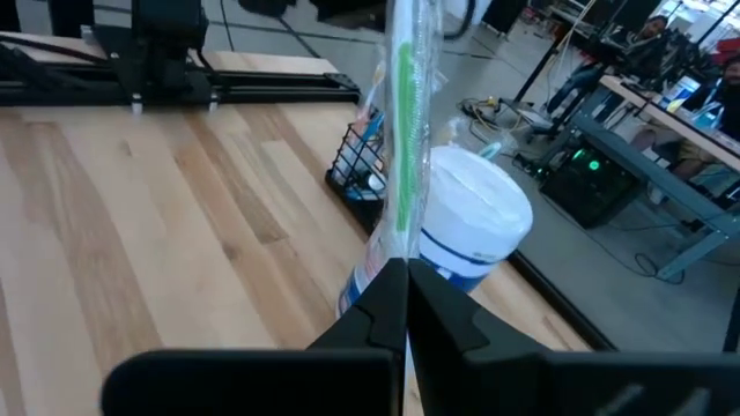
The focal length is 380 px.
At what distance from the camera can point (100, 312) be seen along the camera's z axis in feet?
1.064

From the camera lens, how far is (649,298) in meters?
2.471

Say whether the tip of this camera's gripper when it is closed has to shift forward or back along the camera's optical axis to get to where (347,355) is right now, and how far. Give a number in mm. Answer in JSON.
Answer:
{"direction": "back", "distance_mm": 74}

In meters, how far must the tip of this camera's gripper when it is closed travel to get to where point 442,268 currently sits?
0.191

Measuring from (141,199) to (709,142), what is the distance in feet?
10.152

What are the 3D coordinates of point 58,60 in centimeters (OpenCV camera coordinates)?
(-43.7, -20.9, 52.1)

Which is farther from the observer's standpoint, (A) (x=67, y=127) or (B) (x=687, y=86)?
(B) (x=687, y=86)

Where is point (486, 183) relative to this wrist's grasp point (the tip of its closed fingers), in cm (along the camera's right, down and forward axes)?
(8.2, -4.0, 19.0)

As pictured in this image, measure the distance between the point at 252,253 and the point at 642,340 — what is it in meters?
2.472

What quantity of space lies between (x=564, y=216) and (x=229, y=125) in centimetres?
284.8

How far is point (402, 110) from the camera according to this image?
0.368 feet

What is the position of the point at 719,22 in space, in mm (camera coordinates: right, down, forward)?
(2711, -1451, 2900)

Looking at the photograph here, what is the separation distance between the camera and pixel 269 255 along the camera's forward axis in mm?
439

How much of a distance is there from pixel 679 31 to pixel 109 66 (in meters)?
3.649

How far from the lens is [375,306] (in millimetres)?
74

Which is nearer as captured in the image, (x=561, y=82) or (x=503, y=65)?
(x=561, y=82)

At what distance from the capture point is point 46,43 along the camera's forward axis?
21.23 inches

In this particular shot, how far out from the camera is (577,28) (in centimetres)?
311.6

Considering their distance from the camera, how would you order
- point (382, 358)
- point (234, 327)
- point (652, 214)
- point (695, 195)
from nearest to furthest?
point (382, 358)
point (234, 327)
point (695, 195)
point (652, 214)

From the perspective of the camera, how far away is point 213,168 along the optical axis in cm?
50.4

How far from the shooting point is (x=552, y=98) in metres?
3.647

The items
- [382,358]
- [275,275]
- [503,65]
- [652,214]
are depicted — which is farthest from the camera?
[503,65]

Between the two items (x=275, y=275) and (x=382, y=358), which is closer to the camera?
(x=382, y=358)

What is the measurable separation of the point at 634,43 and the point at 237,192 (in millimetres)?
3612

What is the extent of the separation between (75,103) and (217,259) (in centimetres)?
30.0

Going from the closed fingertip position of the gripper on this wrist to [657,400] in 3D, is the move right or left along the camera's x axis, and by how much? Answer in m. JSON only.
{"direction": "right", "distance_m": 0.017}

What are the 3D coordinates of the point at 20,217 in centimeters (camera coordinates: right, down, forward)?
(-33.5, 0.8, 35.6)
